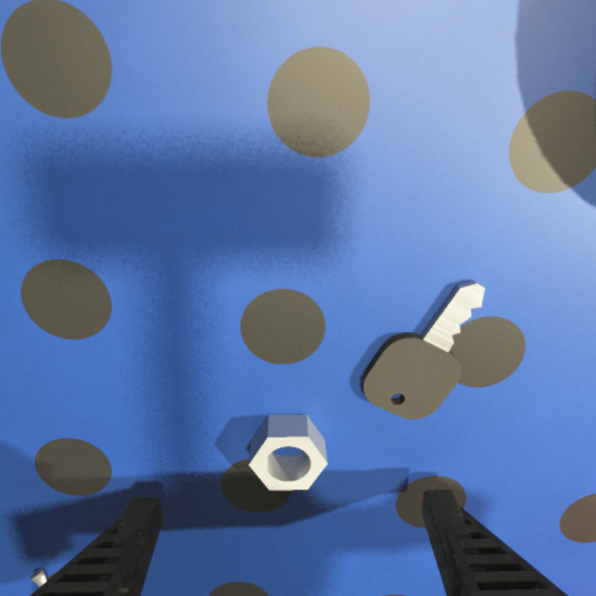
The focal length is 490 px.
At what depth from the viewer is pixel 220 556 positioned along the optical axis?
0.168 m

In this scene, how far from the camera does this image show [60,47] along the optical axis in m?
0.104

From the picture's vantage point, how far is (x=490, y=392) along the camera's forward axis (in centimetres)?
14.3

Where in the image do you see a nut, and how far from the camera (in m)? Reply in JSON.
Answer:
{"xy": [282, 466], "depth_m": 0.147}

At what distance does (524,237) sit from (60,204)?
0.114 m

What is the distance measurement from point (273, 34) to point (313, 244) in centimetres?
4.7

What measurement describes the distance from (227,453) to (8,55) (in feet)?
0.379

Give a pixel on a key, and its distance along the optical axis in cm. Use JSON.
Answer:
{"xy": [421, 360], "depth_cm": 13.4}

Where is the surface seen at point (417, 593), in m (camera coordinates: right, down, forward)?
(0.043, 0.107, 0.178)

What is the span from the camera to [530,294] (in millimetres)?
130

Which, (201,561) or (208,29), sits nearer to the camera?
(208,29)

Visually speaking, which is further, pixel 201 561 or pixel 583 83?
pixel 201 561

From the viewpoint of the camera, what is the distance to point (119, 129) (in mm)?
111

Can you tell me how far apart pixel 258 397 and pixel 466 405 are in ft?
0.200

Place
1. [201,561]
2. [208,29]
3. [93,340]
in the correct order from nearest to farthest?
[208,29] < [93,340] < [201,561]

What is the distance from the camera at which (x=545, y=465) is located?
15.5 cm

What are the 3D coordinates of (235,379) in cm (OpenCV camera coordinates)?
(-1.8, 2.3, 13.9)

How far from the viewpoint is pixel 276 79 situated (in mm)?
108

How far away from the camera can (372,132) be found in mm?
113
